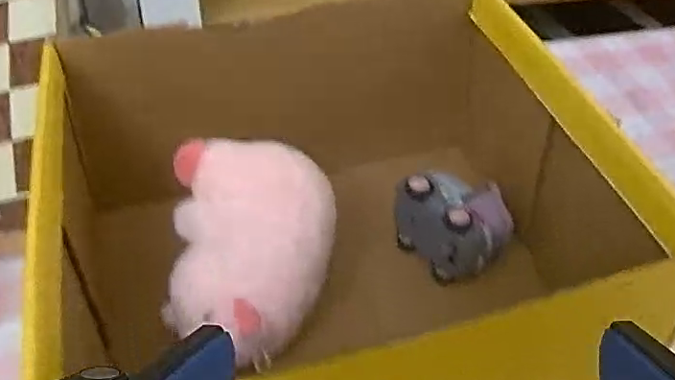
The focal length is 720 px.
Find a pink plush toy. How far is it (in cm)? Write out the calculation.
Location: (260, 217)
Opposite edges: (184, 250), (329, 260)
Span in pixels = sqrt((329 - 184)^2 + (260 - 250)^2) = 145 px
Real span ≈ 6.6 cm
Depth = focal length * real span / span in pixels = 720 * 6.6 / 145 = 32.8 cm
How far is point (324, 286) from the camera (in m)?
0.37
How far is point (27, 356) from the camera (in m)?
0.19
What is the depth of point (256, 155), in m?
0.33
